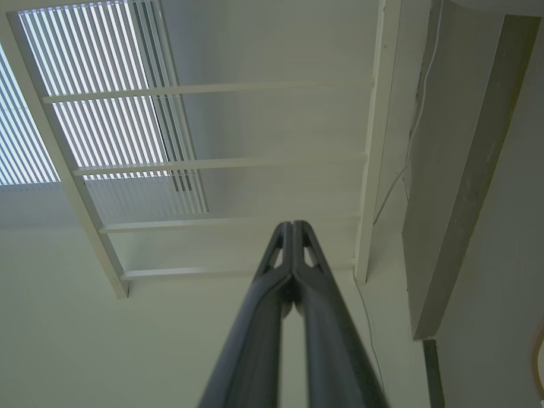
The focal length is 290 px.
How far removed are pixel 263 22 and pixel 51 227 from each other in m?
1.101

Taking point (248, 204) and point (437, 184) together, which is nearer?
point (437, 184)

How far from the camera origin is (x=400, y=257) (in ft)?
3.333

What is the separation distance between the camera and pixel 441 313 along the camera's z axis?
34.67 inches

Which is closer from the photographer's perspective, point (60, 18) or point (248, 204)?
point (60, 18)

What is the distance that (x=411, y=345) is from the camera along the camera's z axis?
3.111 feet

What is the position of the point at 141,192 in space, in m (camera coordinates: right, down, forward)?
(-0.469, -0.042, 1.058)

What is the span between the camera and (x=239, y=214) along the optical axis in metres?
1.093

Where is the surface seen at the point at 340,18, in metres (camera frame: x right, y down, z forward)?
(0.191, -0.520, 0.803)

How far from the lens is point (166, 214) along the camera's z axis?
109.1 centimetres

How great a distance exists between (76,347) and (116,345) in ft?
0.475

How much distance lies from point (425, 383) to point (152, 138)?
115.7 cm

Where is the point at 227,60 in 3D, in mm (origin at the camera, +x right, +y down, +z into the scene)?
(-131, -421, 859)

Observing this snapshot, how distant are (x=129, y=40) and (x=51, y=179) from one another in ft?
2.288

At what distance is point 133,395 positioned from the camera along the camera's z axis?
0.943 m

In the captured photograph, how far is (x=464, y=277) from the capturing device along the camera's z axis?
2.515ft

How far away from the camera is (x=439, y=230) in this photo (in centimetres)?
75.7

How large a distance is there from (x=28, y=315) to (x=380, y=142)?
4.315ft

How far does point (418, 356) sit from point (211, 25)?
1.205 meters

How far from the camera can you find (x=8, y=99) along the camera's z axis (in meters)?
0.969
